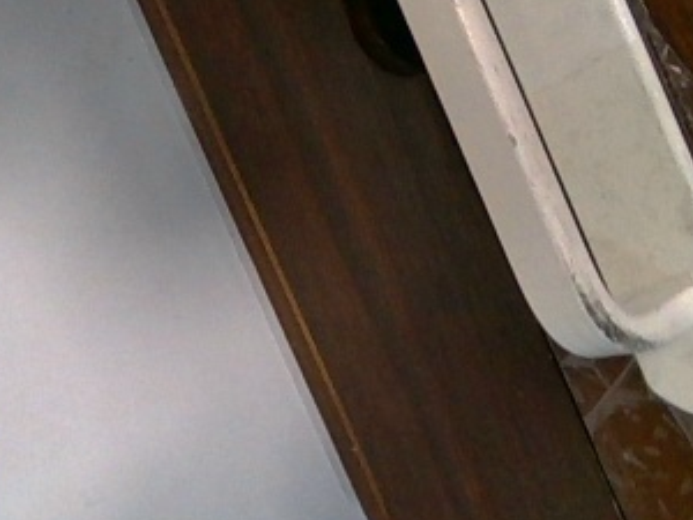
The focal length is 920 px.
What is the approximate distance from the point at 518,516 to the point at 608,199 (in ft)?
0.373

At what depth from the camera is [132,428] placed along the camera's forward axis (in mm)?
290

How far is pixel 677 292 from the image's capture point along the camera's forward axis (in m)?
0.184

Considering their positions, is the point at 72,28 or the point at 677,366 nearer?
the point at 677,366

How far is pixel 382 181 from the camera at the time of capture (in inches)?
9.96

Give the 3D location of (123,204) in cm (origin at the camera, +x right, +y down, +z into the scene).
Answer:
(-7.5, -1.9, 30.2)

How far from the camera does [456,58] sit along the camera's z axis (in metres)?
0.167

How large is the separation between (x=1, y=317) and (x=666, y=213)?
0.631 feet

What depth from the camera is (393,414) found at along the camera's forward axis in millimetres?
293

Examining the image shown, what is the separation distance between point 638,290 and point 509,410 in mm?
69

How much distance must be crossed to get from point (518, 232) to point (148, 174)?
0.170 m

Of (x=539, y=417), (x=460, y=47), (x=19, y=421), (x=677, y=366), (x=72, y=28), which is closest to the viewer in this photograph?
(x=460, y=47)

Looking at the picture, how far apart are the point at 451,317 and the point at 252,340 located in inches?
3.56

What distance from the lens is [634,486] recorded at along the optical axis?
0.740 feet

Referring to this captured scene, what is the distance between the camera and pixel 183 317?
0.306m

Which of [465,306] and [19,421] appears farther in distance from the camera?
[19,421]

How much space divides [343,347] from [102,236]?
0.283 ft

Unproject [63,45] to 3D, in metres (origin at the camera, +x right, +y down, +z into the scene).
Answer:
(-0.095, -0.073, 0.301)

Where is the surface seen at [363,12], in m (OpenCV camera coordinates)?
(0.004, -0.063, 0.234)

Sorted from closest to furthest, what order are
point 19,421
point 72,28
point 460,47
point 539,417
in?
point 460,47 < point 539,417 < point 19,421 < point 72,28

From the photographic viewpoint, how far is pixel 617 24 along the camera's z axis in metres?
0.176

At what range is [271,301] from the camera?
323mm

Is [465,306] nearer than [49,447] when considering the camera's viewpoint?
Yes
